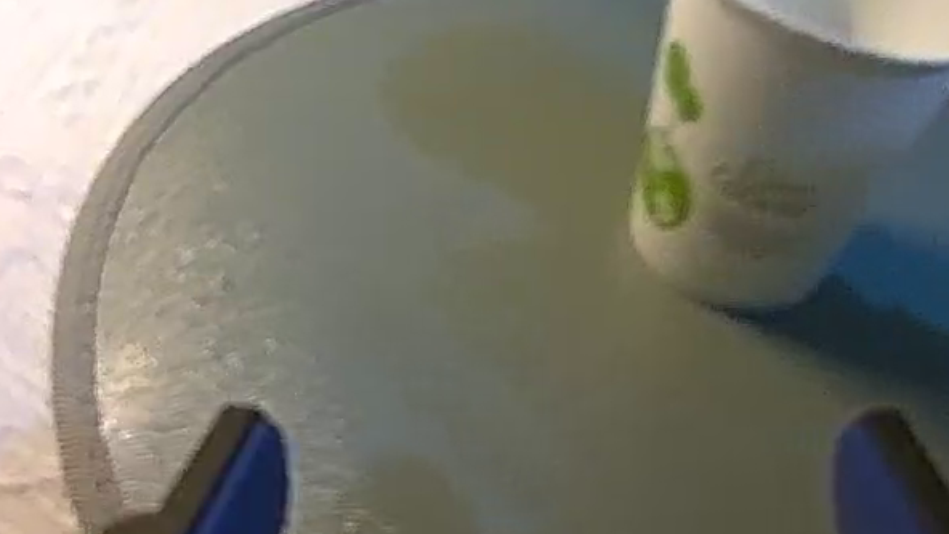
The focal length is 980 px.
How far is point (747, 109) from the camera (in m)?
0.20
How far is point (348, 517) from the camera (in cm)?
17.2
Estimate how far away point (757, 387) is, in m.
0.22
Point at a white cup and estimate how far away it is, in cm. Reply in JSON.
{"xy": [813, 44], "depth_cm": 17.8}
